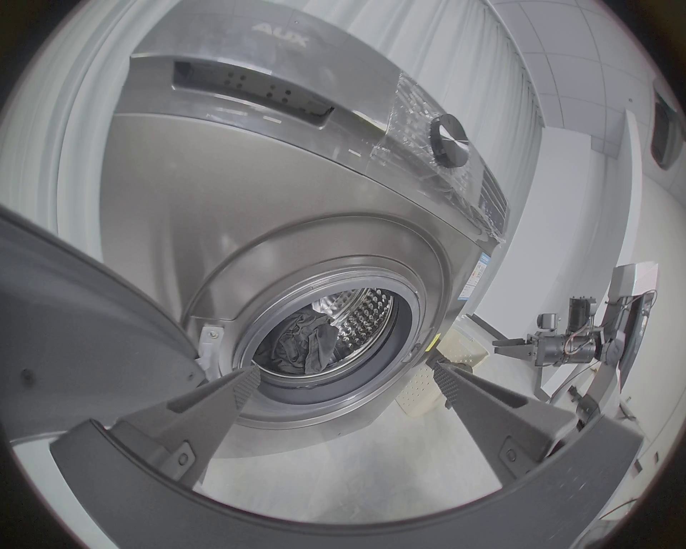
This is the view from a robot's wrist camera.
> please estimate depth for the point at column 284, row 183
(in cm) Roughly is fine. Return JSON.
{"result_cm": 13}
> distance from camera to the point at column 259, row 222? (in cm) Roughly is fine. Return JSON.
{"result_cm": 14}
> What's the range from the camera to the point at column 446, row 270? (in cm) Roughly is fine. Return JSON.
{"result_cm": 28}
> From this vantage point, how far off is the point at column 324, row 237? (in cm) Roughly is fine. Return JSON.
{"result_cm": 17}
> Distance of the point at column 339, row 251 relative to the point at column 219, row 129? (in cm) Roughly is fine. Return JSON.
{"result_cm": 15}
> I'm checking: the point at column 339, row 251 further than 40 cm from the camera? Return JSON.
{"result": false}
